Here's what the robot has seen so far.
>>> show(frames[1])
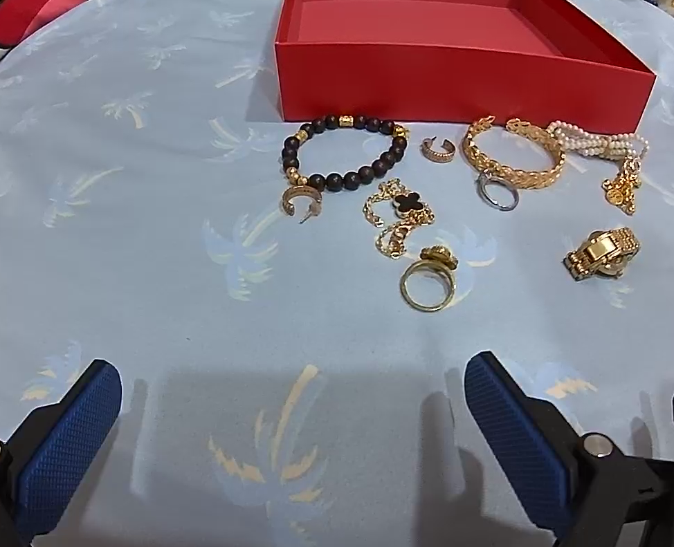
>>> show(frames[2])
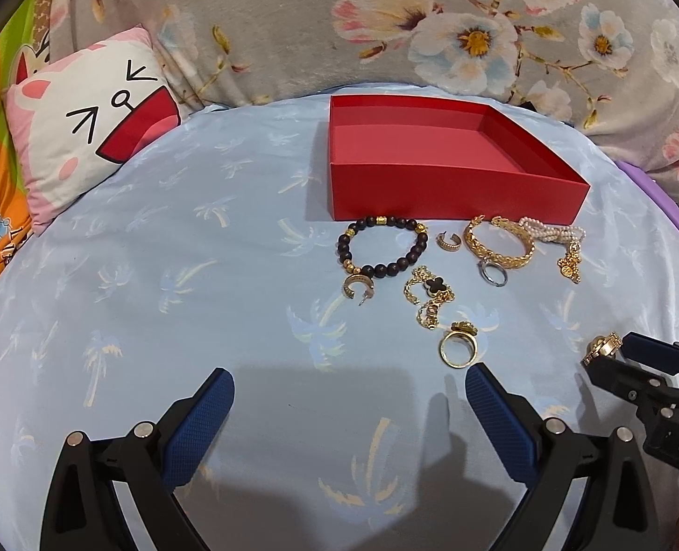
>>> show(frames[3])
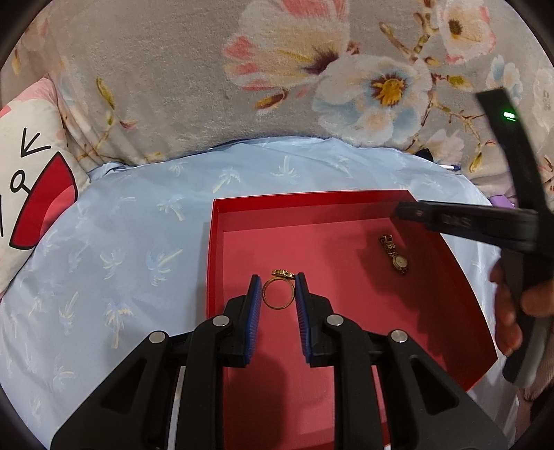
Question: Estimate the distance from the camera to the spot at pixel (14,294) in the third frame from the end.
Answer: ~0.151 m

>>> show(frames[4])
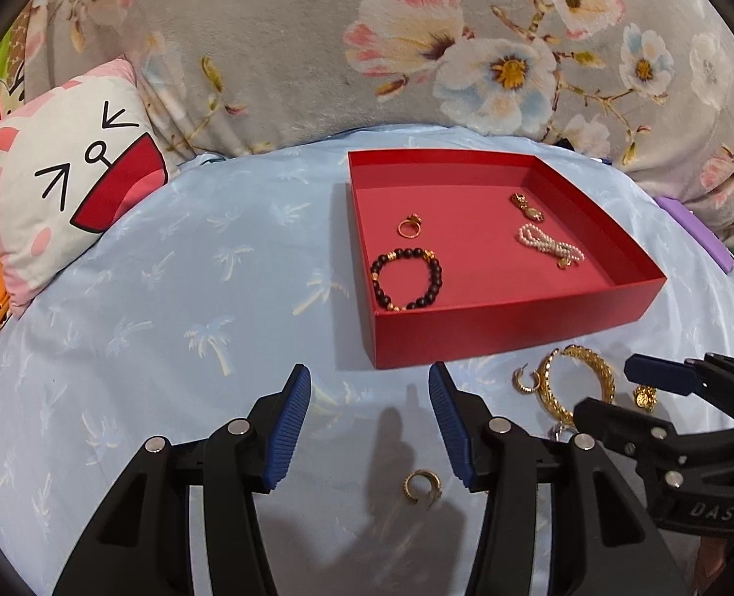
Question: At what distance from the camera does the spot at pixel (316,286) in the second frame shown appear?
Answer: ~0.174 m

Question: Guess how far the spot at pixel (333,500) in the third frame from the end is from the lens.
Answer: ~0.092 m

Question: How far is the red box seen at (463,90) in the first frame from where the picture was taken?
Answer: ~0.213 m

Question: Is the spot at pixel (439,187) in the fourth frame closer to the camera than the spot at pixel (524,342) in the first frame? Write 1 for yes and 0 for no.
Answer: 0

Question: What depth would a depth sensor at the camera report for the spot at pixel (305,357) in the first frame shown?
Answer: ~0.142 m

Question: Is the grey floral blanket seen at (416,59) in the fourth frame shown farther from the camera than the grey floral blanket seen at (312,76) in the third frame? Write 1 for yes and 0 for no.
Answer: 1

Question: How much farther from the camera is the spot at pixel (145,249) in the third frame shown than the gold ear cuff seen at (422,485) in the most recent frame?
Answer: 0.095 m

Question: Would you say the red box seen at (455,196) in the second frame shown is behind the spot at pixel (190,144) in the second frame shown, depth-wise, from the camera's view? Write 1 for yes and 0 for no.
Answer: 0

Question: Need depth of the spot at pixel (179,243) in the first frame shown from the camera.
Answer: ~0.172 m

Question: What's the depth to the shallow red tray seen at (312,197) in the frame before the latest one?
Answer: ~0.226 m

